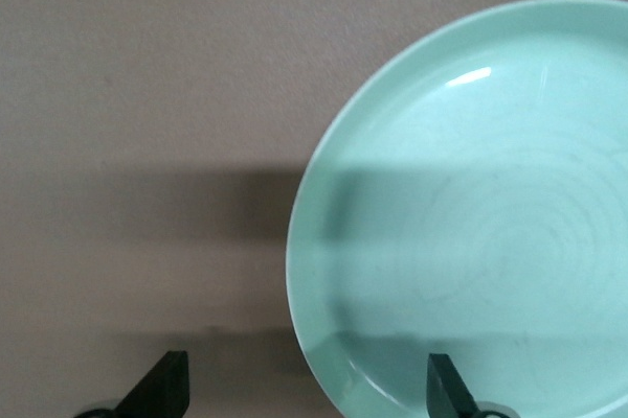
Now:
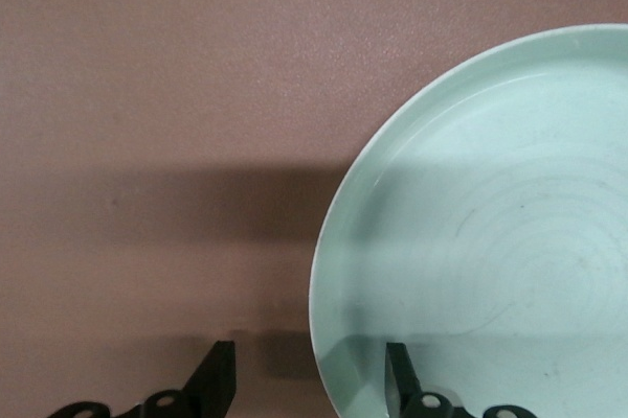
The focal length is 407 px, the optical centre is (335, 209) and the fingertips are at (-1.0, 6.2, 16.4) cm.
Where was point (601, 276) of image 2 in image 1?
[570, 247]
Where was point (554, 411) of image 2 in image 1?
[523, 379]
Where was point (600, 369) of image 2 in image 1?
[568, 338]
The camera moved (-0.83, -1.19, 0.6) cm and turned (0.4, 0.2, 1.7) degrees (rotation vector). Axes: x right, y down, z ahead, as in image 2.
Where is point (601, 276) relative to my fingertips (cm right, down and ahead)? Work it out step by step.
Same point in image 1: (570, 247)
Lens distortion: small
Corrected for the turn = (570, 247) rotated by (-0.4, -0.2, -1.7) degrees = (569, 243)
Disparity in y = 243 - 276 = -33 px
Pixels from centre = 243 - 209 = 34 px
Depth = (focal length · move down - pixels from centre · move ahead) / disparity = (407 · (-1.19) - 34 · 0.6) / (-33) = (-484.33 - 20.4) / (-33) = -504.73 / (-33) = 15.3 cm
Right of the camera = (x - centre x) · depth / focal length = (601 - 335) · 15.3 / 407 = 10.0 cm
Down from the camera = (y - centre y) · depth / focal length = (276 - 209) · 15.3 / 407 = 2.5 cm
Offset = (right, down, depth) - fingertips = (10.0, 2.5, 15.3) - (-1.0, 6.2, 16.4) = (11.0, -3.7, -1.1) cm
If I closed now, would that point be between the fingertips? no
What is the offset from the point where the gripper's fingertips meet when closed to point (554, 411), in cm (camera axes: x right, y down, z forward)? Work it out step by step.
Same point in image 1: (523, 379)
Lens distortion: small
Corrected for the turn = (523, 379) rotated by (-0.4, -0.2, -1.7) degrees = (527, 376)
Disparity in y = 376 - 411 = -35 px
Pixels from centre = 376 - 209 = 167 px
Depth = (focal length · move down - pixels from centre · move ahead) / disparity = (407 · (-1.19) - 167 · 0.6) / (-35) = (-484.33 - 100.2) / (-35) = -584.53 / (-35) = 16.7 cm
Right of the camera ≈ 9.1 cm
Down from the camera ≈ 8.4 cm
Offset = (right, down, depth) - fingertips = (9.1, 8.4, 16.7) - (-1.0, 6.2, 16.4) = (10.1, 2.2, 0.3) cm
If I closed now, would that point be between the fingertips? no
